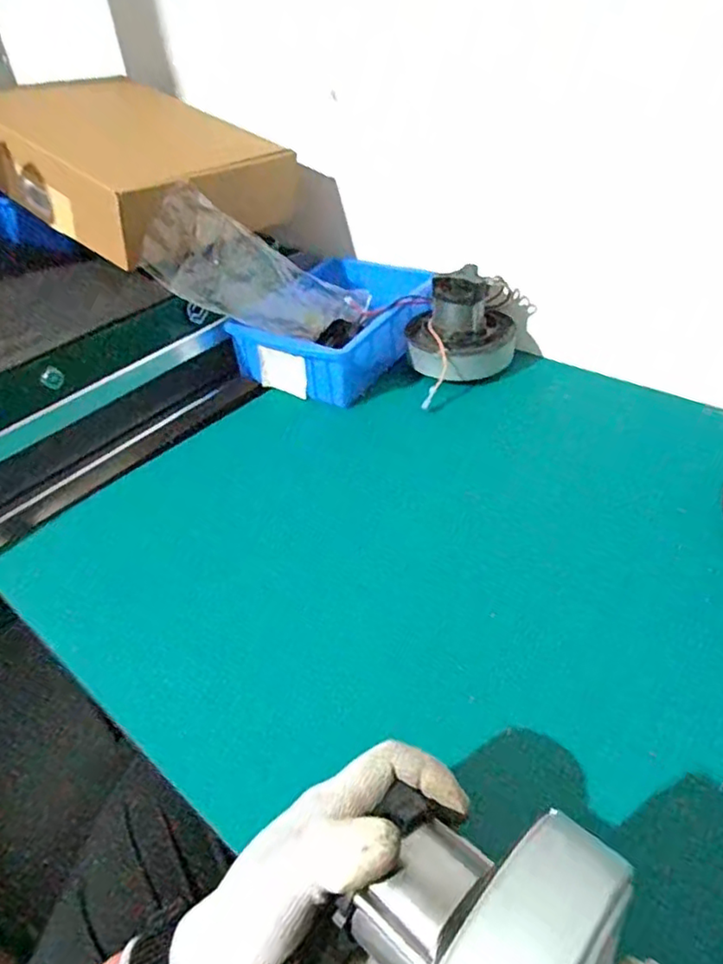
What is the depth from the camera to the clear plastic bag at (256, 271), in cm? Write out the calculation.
Opposite edges: (160, 200), (361, 322)
Actual size across the view ≈ 28.1 cm
Size in the image = sqrt((361 - 160)^2 + (322 - 200)^2) = 235 px
Focal length ≈ 610 px
Distance = focal length * actual size / size in the image = 610 * 28.1 / 235 = 72.9 cm
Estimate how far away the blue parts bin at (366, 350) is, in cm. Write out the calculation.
Opposite edges: (226, 323), (410, 321)
Actual size across the view ≈ 23.2 cm
Size in the image = sqrt((410 - 226)^2 + (323 - 321)^2) = 184 px
Distance = focal length * actual size / size in the image = 610 * 23.2 / 184 = 76.9 cm
